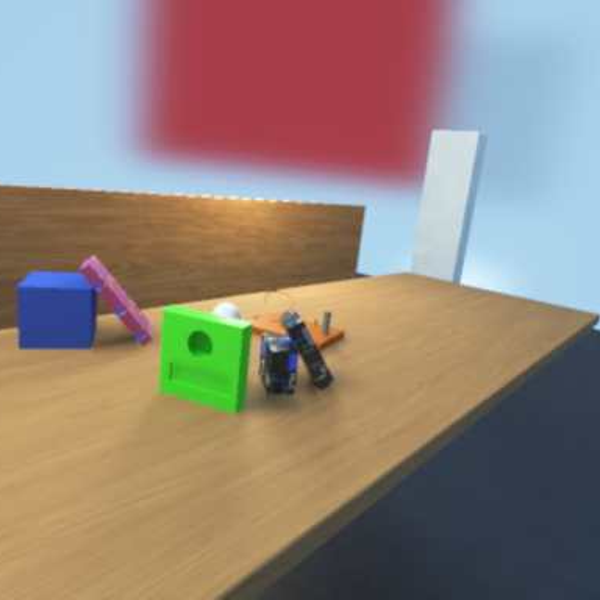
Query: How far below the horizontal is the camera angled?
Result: about 13 deg
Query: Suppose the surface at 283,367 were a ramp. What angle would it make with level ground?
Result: about 90 deg
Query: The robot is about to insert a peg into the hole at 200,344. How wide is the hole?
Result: about 38mm
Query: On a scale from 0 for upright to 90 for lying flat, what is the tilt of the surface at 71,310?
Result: about 0 deg
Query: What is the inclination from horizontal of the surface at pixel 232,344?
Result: about 90 deg
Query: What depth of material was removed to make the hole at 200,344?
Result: about 19mm
